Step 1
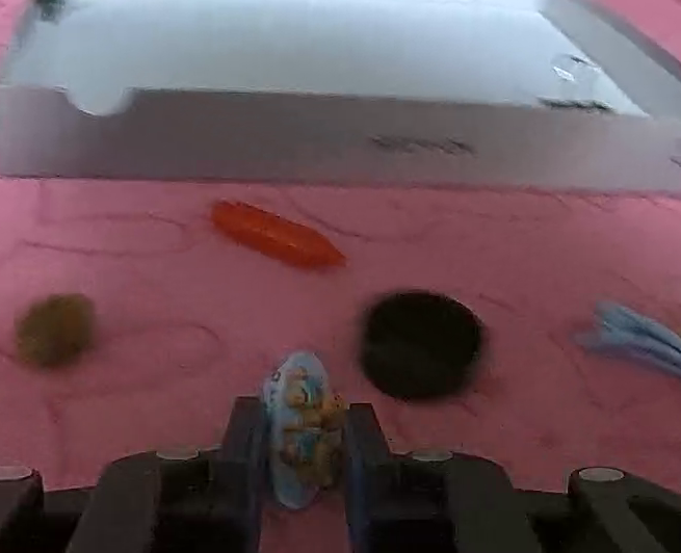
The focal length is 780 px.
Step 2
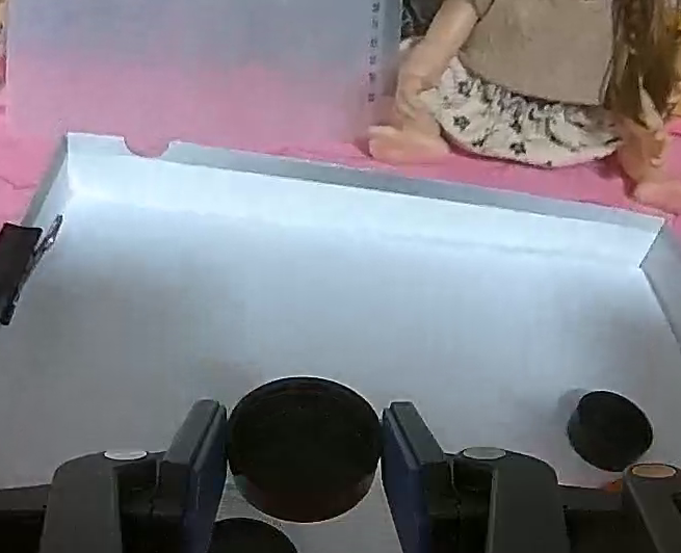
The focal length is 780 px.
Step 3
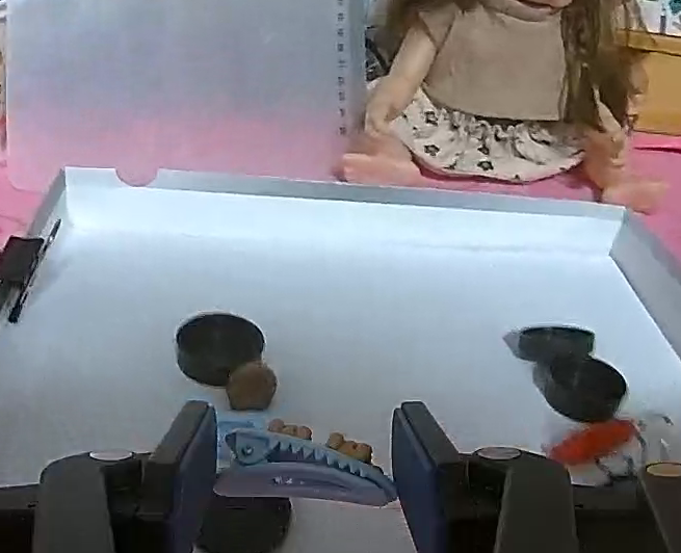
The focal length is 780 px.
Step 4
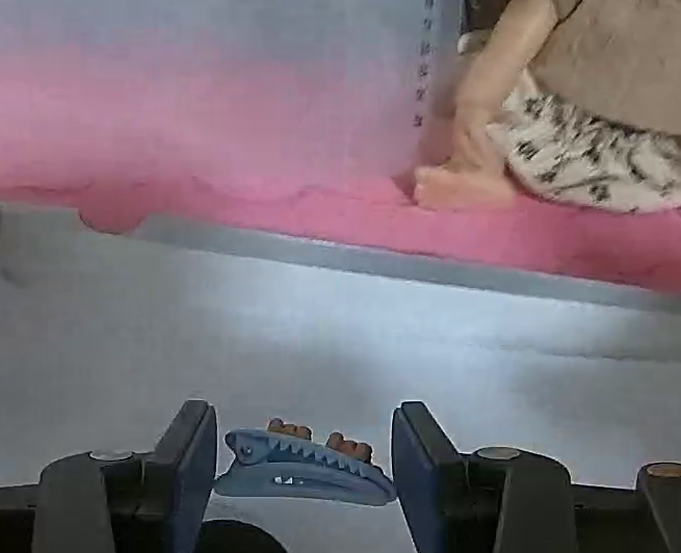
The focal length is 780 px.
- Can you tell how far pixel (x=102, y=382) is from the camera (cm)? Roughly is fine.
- 22 centimetres
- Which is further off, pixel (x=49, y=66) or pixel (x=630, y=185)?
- Pixel (x=630, y=185)
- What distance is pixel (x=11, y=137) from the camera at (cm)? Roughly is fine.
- 28 centimetres
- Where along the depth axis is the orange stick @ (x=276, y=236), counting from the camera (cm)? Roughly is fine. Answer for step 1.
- 23 centimetres
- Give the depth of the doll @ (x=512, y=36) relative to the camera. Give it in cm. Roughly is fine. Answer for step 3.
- 47 centimetres
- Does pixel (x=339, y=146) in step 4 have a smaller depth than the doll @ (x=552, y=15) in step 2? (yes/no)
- Yes
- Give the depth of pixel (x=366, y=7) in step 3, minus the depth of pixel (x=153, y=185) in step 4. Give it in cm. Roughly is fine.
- 20 centimetres
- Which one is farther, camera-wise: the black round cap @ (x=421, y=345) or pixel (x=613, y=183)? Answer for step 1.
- Pixel (x=613, y=183)
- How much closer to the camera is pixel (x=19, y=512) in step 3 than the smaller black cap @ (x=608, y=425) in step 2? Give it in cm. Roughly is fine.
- 20 centimetres
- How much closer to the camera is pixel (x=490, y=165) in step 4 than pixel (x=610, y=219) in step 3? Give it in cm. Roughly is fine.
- 7 centimetres
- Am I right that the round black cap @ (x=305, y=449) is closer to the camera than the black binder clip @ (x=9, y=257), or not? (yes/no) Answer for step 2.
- Yes
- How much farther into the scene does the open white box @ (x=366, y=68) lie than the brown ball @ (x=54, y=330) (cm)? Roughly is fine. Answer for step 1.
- 18 centimetres
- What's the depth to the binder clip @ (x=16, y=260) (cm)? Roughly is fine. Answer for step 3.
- 29 centimetres
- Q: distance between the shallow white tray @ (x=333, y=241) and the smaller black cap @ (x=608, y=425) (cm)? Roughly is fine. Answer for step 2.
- 15 centimetres
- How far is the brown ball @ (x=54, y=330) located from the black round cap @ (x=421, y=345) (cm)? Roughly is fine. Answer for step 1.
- 9 centimetres
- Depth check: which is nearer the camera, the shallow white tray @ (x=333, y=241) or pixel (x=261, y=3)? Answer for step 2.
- The shallow white tray @ (x=333, y=241)
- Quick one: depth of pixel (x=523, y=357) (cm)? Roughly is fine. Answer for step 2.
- 32 centimetres
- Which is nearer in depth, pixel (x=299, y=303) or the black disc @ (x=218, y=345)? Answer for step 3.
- The black disc @ (x=218, y=345)
